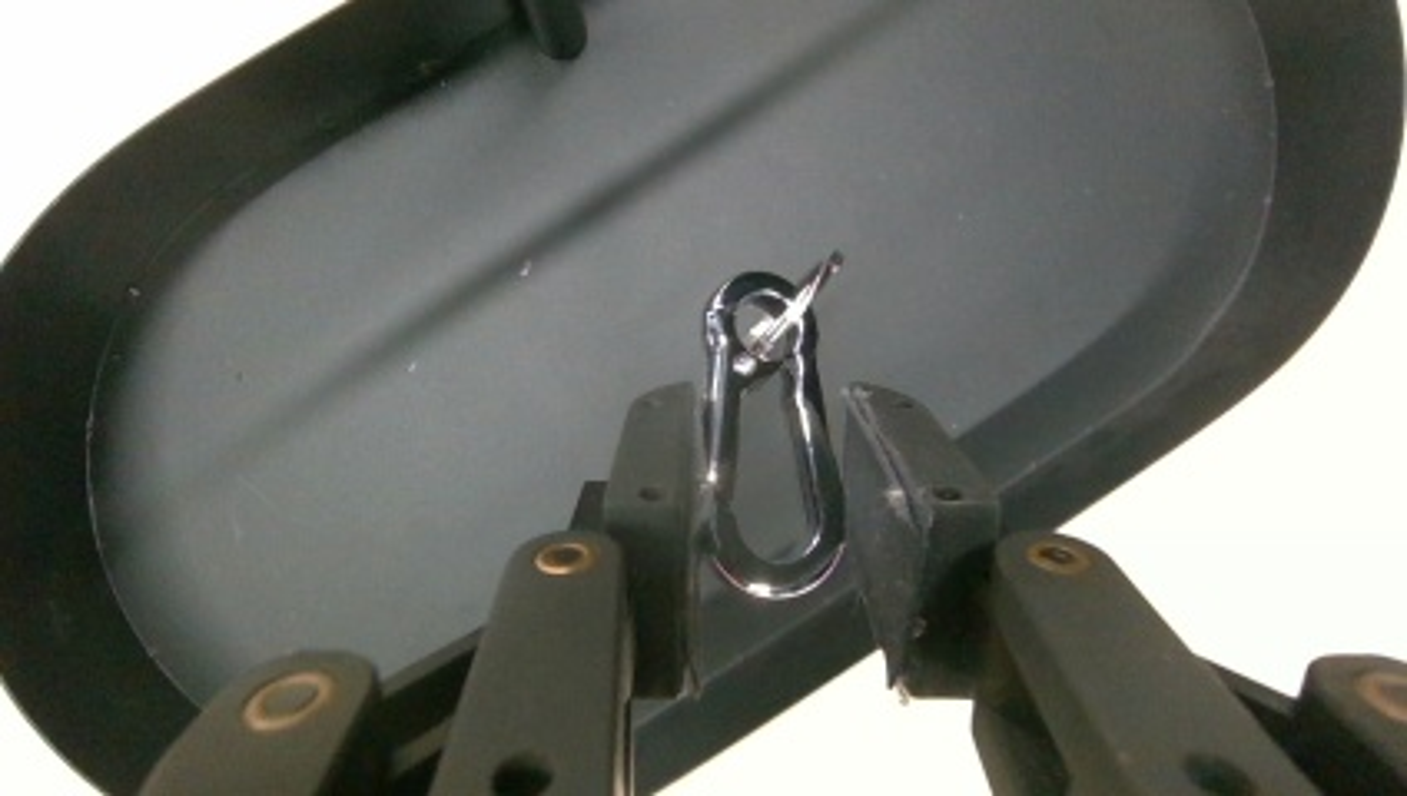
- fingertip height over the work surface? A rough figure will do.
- 0.05 meters.
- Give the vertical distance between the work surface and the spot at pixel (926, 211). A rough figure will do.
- 0.00 meters.
